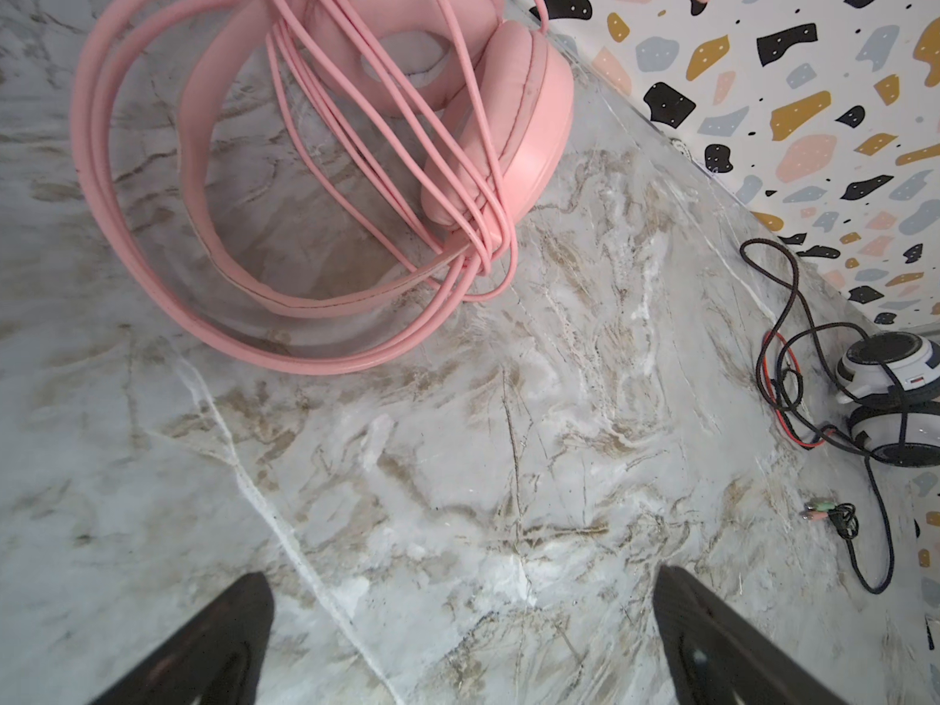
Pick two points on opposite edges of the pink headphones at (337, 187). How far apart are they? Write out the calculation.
Real size ≈ 18.8 cm
Opposite edges: (81, 187), (544, 187)
Apparent size = 544 - 81 = 463 px
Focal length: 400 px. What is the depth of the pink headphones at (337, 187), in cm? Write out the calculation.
Depth = focal length * real size / apparent size = 400 * 18.8 / 463 = 16.2 cm
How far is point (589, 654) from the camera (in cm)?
27.0
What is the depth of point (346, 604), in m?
0.201
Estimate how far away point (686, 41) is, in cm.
36.8
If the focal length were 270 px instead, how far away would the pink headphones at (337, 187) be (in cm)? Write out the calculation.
Depth = focal length * real size / apparent size = 270 * 18.8 / 463 = 11.0 cm
